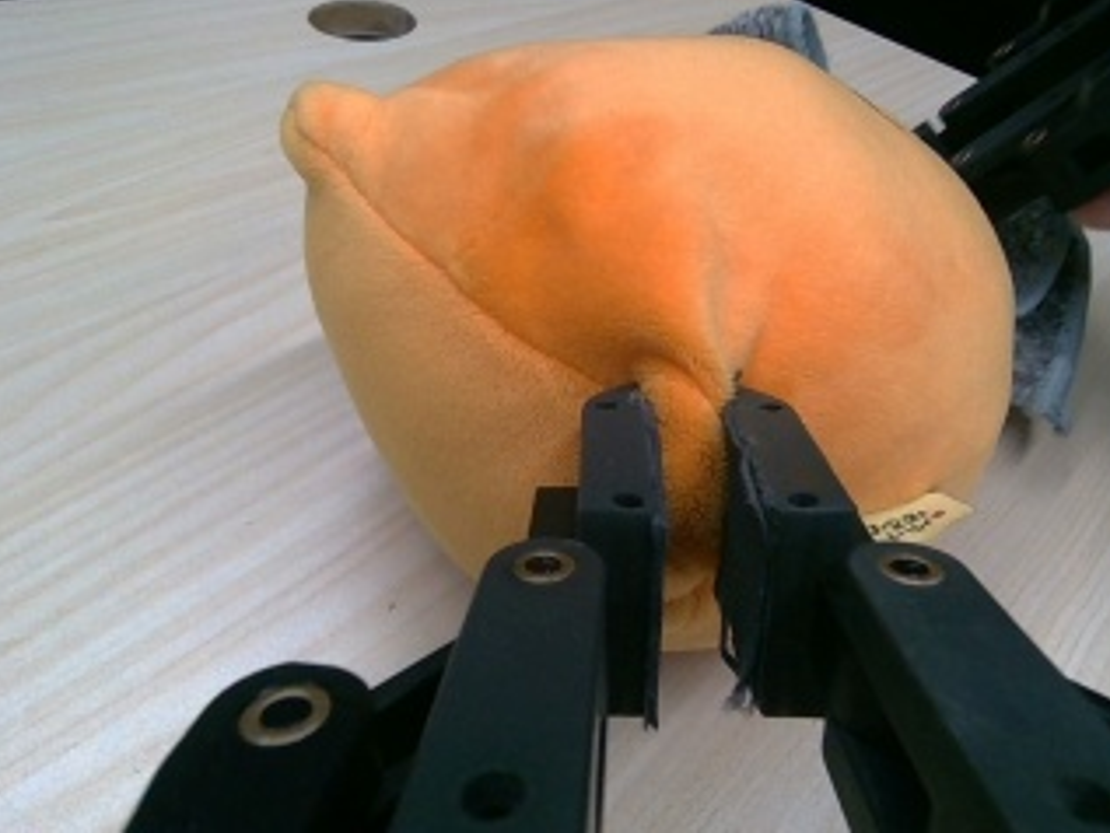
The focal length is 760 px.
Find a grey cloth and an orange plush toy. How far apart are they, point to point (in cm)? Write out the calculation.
Grey cloth: at (1045, 246), depth ~ 21.0 cm
Orange plush toy: at (614, 211), depth ~ 9.5 cm
Gap across the image ~ 12.1 cm
Depth gap = 21.0 - 9.5 = 11.5 cm
Distance = sqrt(gap across the image**2 + depth gap**2) = sqrt(12.1**2 + 11.5**2) = 16.7 cm
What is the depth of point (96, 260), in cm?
22.3
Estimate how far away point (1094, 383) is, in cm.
25.4
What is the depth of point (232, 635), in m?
0.155
